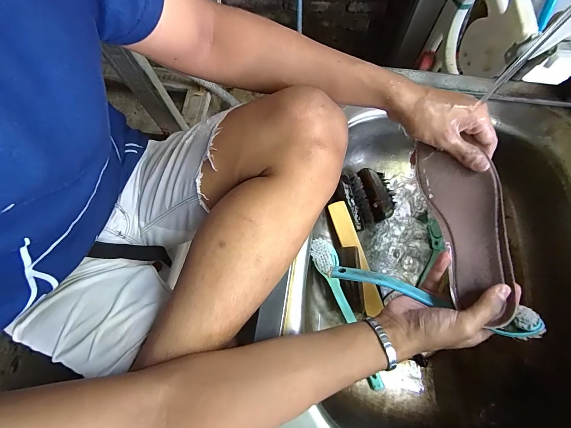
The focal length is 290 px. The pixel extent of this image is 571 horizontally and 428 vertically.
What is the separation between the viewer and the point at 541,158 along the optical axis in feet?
1.423

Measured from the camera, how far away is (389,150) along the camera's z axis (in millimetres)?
508

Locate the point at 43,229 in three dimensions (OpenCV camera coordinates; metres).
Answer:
(-0.191, 0.012, 0.227)

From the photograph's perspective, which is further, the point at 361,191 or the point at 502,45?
the point at 502,45

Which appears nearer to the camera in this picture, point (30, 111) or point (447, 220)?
point (30, 111)

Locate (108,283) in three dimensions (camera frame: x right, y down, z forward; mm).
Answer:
(-250, 98, 405)

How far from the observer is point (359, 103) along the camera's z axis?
0.363 m

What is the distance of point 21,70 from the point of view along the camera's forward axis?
6.80 inches

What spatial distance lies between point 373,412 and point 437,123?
1.296 ft

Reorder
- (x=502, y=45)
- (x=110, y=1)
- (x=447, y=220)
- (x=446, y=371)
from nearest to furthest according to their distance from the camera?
(x=110, y=1)
(x=447, y=220)
(x=446, y=371)
(x=502, y=45)

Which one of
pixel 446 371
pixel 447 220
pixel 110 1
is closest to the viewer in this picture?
pixel 110 1

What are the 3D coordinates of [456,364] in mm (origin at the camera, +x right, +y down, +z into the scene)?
(282, 248, 473)

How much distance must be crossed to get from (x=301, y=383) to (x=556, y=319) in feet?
1.285

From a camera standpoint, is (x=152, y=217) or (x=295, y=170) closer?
(x=295, y=170)

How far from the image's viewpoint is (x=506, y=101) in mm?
445

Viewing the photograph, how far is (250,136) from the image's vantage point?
32.6 cm

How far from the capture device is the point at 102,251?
40.2cm

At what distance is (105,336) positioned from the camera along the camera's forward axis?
0.360 meters

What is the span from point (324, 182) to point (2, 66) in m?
0.253

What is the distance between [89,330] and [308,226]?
306 mm

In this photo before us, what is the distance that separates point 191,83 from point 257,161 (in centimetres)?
84.7

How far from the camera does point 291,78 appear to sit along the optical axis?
0.349 metres
